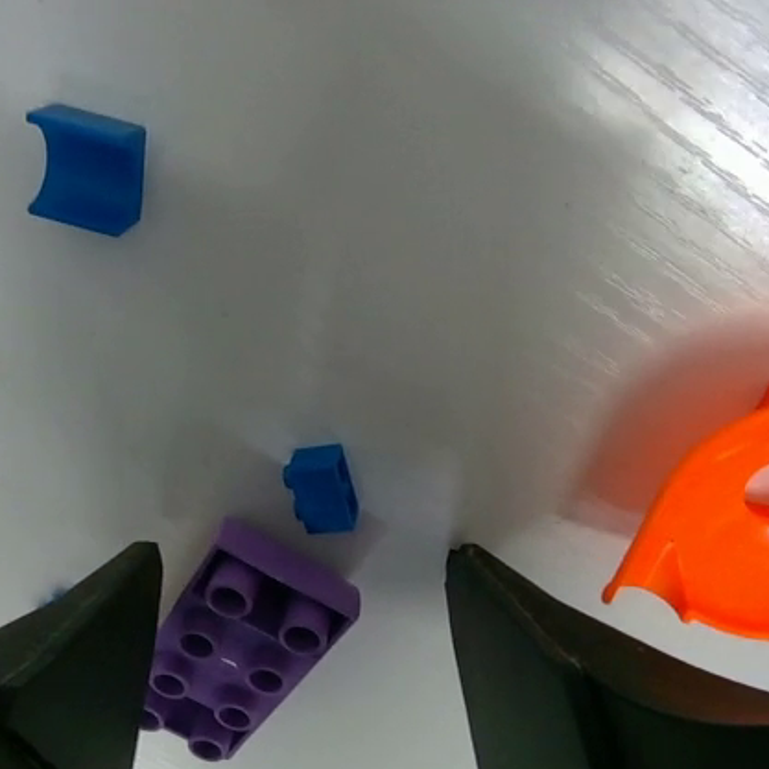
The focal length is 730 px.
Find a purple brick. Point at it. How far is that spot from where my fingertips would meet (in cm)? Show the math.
Where the fingertips would meet: at (302, 553), depth ≈ 14.9 cm
Purple brick: at (259, 615), depth ≈ 14.9 cm
Forward = object depth − fingertip depth = 14.9 − 14.9 = 0.0 cm
Right of the fingertips ≈ -0.9 cm
Down from the fingertips ≈ 1.3 cm
Total distance = √(forward² + right² + down²) = √(0.0² + (-0.9)² + 1.3²) = 1.6 cm
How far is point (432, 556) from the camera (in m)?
0.15
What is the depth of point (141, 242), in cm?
12.4
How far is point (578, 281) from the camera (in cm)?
11.4
